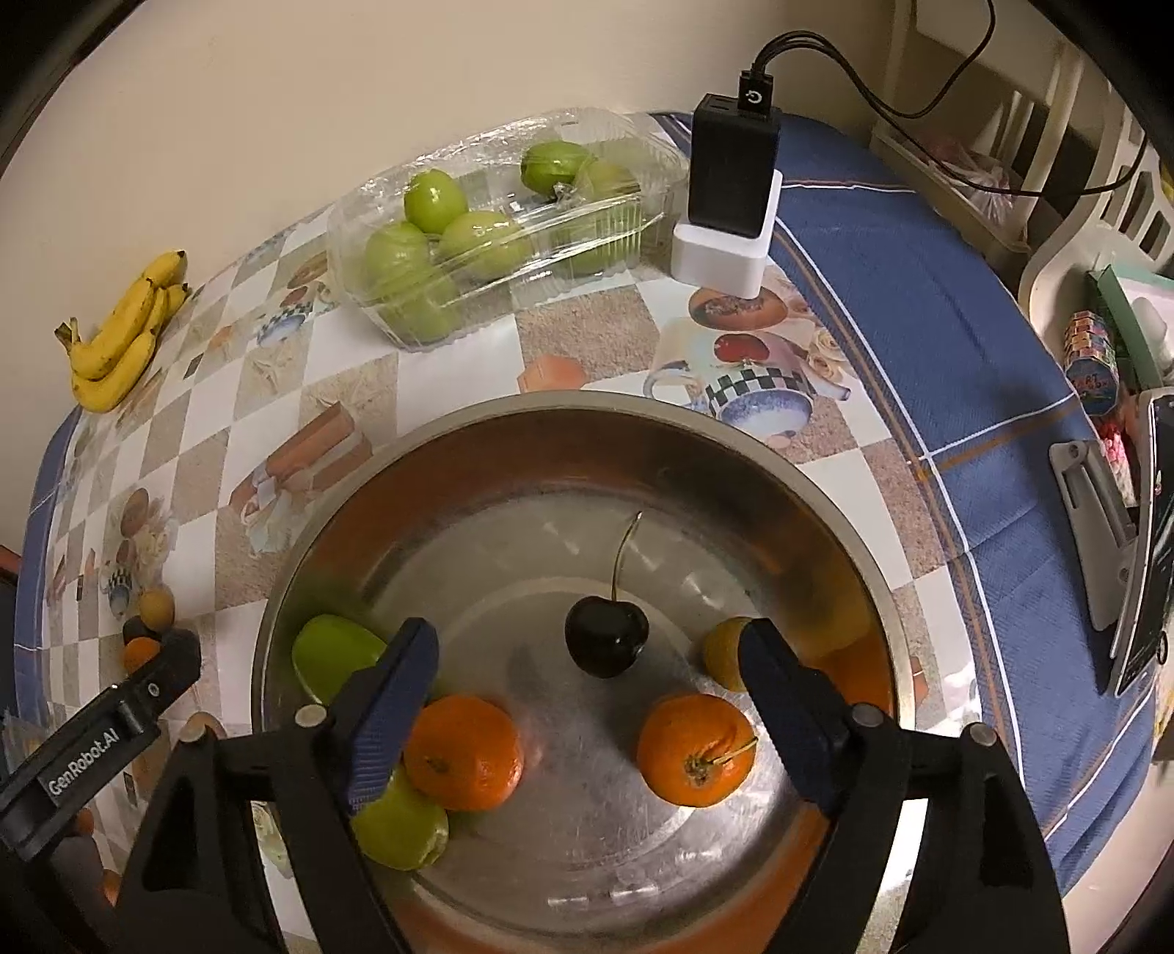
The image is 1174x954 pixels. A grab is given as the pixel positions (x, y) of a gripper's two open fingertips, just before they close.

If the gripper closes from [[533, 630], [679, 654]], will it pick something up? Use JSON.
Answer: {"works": true}

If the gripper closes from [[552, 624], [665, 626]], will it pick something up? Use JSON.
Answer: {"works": true}

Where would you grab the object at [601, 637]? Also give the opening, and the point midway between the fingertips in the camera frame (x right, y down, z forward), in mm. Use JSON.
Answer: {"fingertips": [[562, 693], [651, 581]], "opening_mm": 50, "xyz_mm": [8, 46, 150]}

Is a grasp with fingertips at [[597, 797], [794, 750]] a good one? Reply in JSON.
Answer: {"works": true}

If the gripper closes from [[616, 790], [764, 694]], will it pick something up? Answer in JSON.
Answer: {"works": true}

